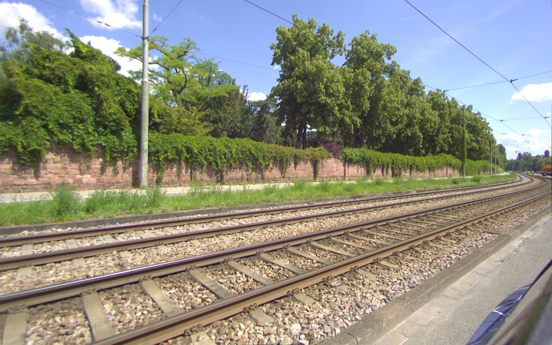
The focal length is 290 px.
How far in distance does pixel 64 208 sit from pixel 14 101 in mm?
6781

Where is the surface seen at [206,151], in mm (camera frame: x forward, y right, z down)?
(15695, -3601, -953)

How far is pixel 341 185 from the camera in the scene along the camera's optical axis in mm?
15525

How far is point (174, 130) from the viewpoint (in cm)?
1633

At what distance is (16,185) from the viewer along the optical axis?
34.9ft

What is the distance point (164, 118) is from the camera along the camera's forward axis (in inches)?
561

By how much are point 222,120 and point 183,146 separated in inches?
517

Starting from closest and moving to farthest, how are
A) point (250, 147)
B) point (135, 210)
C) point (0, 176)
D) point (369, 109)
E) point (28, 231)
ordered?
1. point (28, 231)
2. point (135, 210)
3. point (0, 176)
4. point (250, 147)
5. point (369, 109)

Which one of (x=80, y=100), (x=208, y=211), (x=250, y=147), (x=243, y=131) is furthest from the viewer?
(x=243, y=131)

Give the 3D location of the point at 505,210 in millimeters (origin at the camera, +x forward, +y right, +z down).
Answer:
(10392, 8499, 1425)

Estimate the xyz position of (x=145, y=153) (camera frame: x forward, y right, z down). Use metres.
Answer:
(13.15, -5.82, -0.70)

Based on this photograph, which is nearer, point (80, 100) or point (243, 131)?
point (80, 100)

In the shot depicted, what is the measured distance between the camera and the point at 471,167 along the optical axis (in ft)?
179

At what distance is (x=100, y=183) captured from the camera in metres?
12.5

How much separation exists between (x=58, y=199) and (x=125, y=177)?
660 cm

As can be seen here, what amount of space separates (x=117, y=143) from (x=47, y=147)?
8.12 feet

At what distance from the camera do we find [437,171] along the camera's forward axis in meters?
42.0

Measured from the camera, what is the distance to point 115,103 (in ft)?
42.0

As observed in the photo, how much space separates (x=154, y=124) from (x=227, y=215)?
8.72m

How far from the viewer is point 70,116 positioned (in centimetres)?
1146

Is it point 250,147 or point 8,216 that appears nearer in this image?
point 8,216

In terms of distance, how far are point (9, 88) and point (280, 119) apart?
19.8 m

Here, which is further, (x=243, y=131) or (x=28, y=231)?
(x=243, y=131)
